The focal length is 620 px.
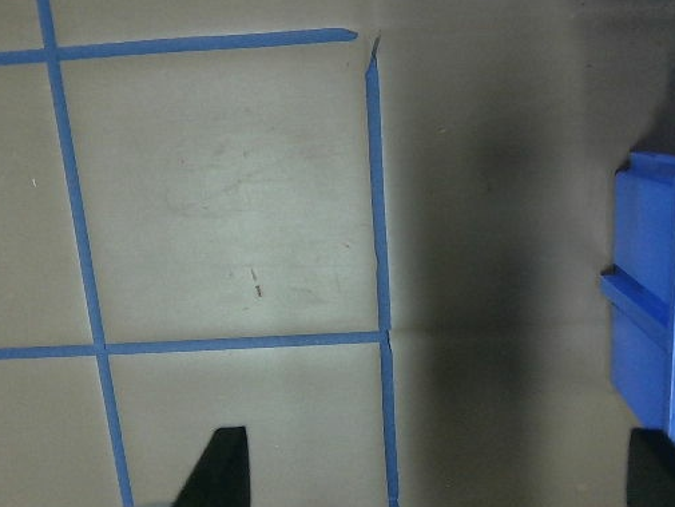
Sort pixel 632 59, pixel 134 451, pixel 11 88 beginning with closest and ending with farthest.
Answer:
1. pixel 632 59
2. pixel 11 88
3. pixel 134 451

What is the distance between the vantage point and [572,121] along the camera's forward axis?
0.451 meters

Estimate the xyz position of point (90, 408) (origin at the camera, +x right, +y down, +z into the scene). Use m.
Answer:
(-0.212, 0.133, 0.548)

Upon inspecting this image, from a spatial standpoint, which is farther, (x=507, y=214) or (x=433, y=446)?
(x=433, y=446)

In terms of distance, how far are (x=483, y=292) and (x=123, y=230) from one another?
29.2 centimetres

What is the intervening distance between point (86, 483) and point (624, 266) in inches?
19.42

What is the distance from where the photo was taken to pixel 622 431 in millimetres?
508

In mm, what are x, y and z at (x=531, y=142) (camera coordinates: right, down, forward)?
(146, -84, 457)

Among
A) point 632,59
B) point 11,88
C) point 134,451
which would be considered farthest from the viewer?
point 134,451

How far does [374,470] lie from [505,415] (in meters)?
0.123

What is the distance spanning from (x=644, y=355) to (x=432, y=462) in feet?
0.666

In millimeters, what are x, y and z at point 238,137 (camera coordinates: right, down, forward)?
(-75, -89, 478)

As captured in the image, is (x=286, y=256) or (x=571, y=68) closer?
(x=571, y=68)

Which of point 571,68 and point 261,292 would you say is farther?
point 261,292

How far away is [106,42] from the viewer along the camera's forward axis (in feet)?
1.540

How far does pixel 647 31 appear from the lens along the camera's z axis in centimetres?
43.0

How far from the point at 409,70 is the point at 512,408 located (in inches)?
11.32

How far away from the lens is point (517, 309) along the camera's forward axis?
491 millimetres

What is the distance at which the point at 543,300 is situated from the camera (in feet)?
1.597

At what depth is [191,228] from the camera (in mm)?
499

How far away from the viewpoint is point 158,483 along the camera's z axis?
0.561m

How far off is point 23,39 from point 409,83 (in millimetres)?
291

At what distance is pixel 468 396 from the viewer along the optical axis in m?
0.513
